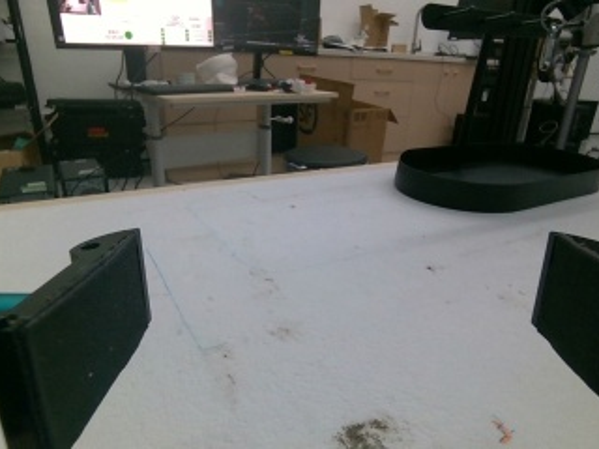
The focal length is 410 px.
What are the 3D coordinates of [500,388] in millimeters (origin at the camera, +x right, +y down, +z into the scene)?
(93, 76, 187)

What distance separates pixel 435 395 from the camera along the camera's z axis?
18.0 cm

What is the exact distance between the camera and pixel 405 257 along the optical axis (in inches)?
12.70

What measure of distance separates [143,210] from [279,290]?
7.87 inches

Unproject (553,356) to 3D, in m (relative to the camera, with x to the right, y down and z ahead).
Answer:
(0.133, 0.069, 0.211)

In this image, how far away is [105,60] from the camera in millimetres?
2227

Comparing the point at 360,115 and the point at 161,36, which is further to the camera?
the point at 360,115

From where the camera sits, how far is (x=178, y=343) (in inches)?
8.07

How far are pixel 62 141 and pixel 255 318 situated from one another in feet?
6.513

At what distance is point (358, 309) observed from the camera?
24.4 centimetres

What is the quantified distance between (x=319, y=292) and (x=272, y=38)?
5.183 feet

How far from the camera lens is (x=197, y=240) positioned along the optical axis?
0.332m

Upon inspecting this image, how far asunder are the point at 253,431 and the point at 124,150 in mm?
2021

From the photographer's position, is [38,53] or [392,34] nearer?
[38,53]

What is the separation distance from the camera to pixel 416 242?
1.175 ft

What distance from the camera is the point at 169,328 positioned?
0.709ft

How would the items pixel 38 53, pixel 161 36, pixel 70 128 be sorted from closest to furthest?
pixel 161 36, pixel 70 128, pixel 38 53

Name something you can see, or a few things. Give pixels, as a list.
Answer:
- tray (502, 174)
